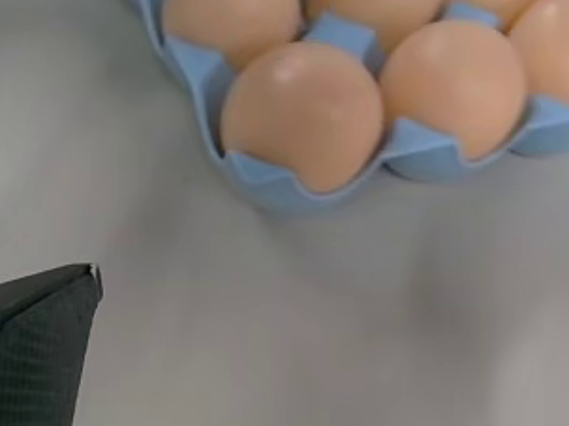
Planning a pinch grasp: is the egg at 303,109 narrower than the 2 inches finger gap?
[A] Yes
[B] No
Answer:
[A] Yes
